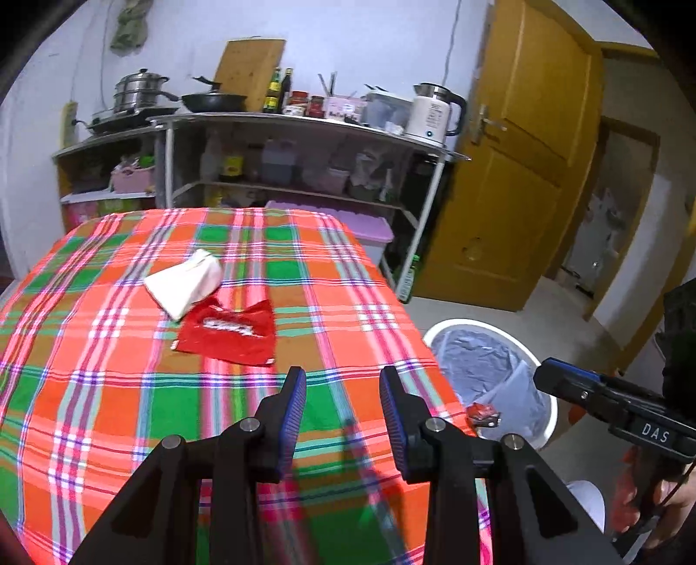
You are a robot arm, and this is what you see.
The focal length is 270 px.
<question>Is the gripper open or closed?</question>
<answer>The gripper is open.</answer>
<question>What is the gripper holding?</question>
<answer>The gripper isn't holding anything.</answer>
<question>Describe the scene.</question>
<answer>A table with a colorful plaid cloth holds a red packet and a folded white tissue or cloth, with black gripper fingers in the foreground. Behind it, shelves are crowded with pots, bottles, containers and a kettle. To the right are an open wooden door, a lined trash bin and part of a person's hand holding a black device.</answer>
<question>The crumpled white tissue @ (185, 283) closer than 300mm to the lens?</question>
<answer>Yes.</answer>
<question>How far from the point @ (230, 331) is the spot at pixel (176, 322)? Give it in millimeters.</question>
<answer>About 59mm.</answer>
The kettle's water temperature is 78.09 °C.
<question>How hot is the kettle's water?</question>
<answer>The kettle's water is at 78.09 °C.</answer>
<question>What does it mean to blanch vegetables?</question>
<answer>Boil briefly, then cool in ice water.</answer>
